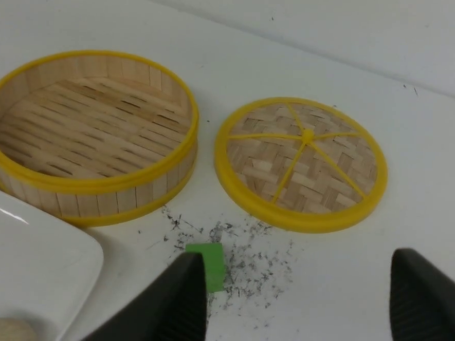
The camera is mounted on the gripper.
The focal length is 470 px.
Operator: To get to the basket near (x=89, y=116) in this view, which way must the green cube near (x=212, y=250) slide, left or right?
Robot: left
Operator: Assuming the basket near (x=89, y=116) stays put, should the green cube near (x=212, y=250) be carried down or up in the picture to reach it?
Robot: up
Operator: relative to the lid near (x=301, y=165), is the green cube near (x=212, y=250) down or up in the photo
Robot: down
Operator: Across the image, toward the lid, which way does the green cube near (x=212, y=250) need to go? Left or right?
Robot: right
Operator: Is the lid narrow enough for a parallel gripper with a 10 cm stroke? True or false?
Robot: false
